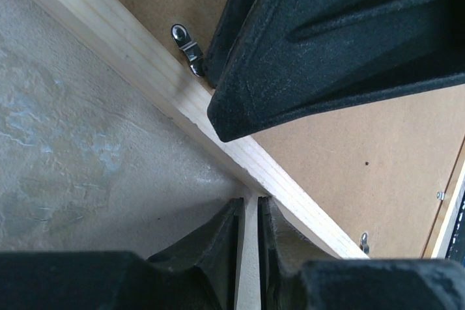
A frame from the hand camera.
to reach the wooden strip at (96,17) do the jaws go right? Return a boolean.
False
How far are the pincers' tips from the small metal clip at (187,45)? Tell me briefly.
roughly 8.2 centimetres
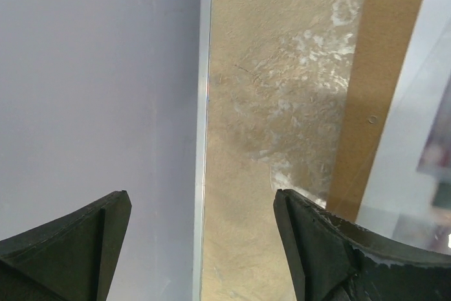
to reach the brown backing board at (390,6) do the jaws go right? Return a boolean.
True
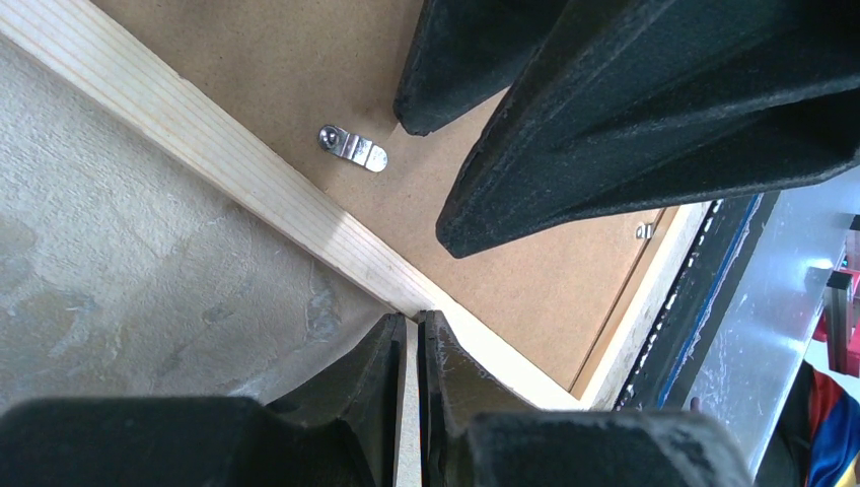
to reach the small metal clip at (353,147) do the jaws go right? Return a boolean.
False
